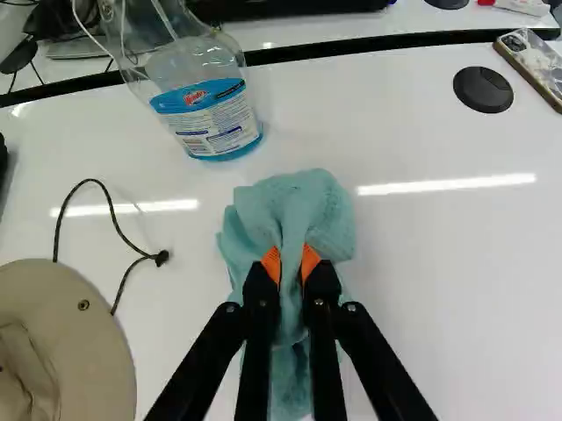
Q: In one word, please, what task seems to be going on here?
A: Wiping
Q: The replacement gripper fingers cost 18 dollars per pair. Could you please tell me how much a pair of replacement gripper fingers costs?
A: 18 dollars
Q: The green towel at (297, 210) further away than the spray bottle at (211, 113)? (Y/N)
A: N
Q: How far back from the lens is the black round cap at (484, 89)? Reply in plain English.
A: Roughly 12.0 in.
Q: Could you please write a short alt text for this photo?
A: A gripper holds a teal cloth on a white table near a bottle of blue liquid and a tan hat.
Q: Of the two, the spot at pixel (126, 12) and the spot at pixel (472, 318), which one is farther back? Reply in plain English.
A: The spot at pixel (472, 318).
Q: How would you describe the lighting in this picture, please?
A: Bright, with glare reflecting off the table
